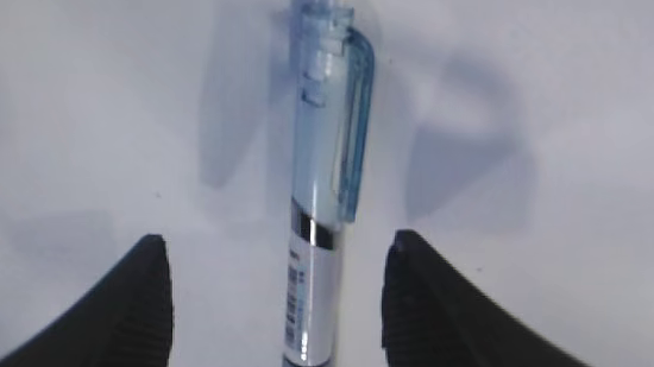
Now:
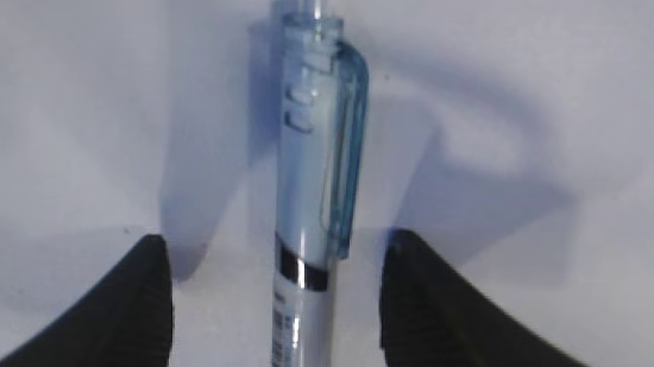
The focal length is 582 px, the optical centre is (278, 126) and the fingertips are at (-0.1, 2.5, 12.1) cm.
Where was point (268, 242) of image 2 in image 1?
[283, 206]
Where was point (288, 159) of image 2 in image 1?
[303, 130]
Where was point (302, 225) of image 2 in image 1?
[315, 188]
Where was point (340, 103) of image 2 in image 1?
[350, 82]
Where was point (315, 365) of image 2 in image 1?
[325, 317]
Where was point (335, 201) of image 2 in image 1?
[345, 170]
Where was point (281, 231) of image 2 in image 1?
[296, 194]
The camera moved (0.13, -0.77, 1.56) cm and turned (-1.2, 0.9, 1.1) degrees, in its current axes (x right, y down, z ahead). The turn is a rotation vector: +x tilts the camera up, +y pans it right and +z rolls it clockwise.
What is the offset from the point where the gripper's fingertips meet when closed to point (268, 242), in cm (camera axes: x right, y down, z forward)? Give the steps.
Match in image 1: (283, 206)
Lens distortion: small
Corrected for the turn = (283, 206) rotated by (1.2, -0.9, -1.1) degrees = (275, 194)
Parallax in y = 194 - 242 = -48 px
Pixels from centre = 194 - 126 = 68 px
Depth = (focal length × move down - pixels from centre × move ahead) / parallax = (582 × (-0.77) - 68 × 1.56) / (-48) = (-448.14 - 106.08) / (-48) = -554.22 / (-48) = 11.5 cm
Right of the camera = (x - centre x) × depth / focal length = (268 - 278) × 11.5 / 582 = -0.2 cm
Down from the camera = (y - centre y) × depth / focal length = (242 - 126) × 11.5 / 582 = 2.3 cm
Offset = (right, down, depth) - fingertips = (-0.2, 2.3, 11.5) - (-0.1, 2.5, 12.1) = (-0.1, -0.2, -0.6) cm
Would closing now pinch that exact spot? yes
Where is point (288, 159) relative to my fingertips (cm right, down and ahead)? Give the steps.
Match in image 1: (303, 130)
Lens distortion: small
Corrected for the turn = (303, 130) rotated by (1.2, -0.9, -1.1) degrees = (294, 117)
Parallax in y = 117 - 159 = -42 px
Pixels from centre = 117 - 126 = -9 px
Depth = (focal length × move down - pixels from centre × move ahead) / parallax = (582 × (-0.77) - (-9) × 1.56) / (-42) = (-448.14 - (-14.04)) / (-42) = -434.1 / (-42) = 10.3 cm
Right of the camera = (x - centre x) × depth / focal length = (288 - 278) × 10.3 / 582 = 0.2 cm
Down from the camera = (y - centre y) × depth / focal length = (159 - 126) × 10.3 / 582 = 0.6 cm
Offset = (right, down, depth) - fingertips = (0.2, 0.6, 10.3) - (-0.1, 2.5, 12.1) = (0.3, -1.9, -1.8) cm
Would closing now pinch that exact spot? no
